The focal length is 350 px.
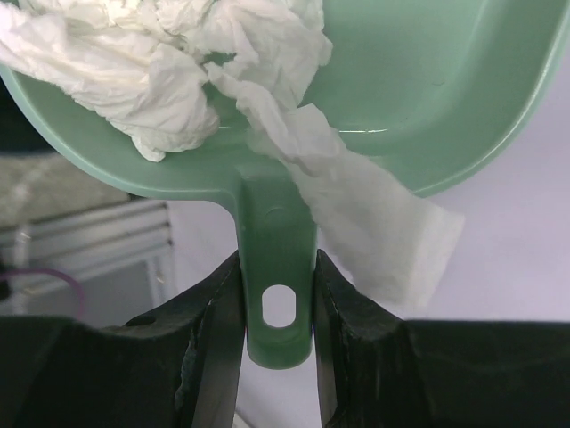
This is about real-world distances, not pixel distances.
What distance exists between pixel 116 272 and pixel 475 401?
1.729ft

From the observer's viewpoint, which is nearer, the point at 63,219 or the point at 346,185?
the point at 346,185

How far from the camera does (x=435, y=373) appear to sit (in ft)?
0.102

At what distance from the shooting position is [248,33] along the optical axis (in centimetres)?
10.6

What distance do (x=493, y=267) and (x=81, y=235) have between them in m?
0.449

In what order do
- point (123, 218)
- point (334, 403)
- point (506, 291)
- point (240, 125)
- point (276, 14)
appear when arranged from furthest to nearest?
point (123, 218), point (506, 291), point (240, 125), point (276, 14), point (334, 403)

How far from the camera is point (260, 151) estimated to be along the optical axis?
11.8 centimetres

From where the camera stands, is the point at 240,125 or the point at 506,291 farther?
the point at 506,291

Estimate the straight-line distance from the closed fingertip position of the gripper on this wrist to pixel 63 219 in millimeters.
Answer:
379

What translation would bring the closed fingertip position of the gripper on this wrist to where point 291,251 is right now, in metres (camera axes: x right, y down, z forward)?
(0.005, -0.005, -0.034)

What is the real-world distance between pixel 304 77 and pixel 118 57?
0.191 ft

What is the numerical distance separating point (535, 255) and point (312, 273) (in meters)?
0.189

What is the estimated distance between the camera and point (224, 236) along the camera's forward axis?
0.393 meters

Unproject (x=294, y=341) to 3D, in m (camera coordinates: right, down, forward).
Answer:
(0.001, 0.046, 0.125)

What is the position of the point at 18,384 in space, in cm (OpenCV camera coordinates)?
(-2.4, 1.5, 3.1)

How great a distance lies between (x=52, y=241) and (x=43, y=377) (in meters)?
0.467

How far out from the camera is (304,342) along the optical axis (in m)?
0.124

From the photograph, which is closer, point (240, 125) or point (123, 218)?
point (240, 125)

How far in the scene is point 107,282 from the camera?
0.479 metres

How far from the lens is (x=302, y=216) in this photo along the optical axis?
0.110 meters

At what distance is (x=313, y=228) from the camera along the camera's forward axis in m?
0.110

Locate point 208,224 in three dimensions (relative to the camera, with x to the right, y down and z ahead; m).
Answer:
(-0.098, 0.014, 0.413)

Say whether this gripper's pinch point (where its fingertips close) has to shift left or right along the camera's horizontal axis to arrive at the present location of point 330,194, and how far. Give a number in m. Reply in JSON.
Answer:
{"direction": "right", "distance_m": 0.017}

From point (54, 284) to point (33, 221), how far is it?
88 millimetres

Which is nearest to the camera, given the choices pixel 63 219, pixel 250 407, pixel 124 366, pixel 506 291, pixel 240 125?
pixel 124 366

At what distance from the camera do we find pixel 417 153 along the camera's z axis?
12.4cm

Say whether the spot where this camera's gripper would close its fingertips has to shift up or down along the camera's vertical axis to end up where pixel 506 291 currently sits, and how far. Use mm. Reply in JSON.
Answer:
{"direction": "down", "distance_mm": 37}
